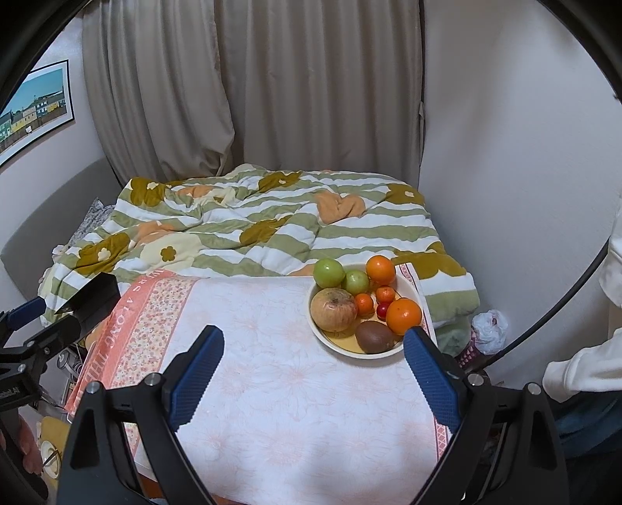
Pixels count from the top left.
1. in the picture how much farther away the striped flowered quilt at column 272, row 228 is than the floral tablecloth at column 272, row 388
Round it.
0.55 m
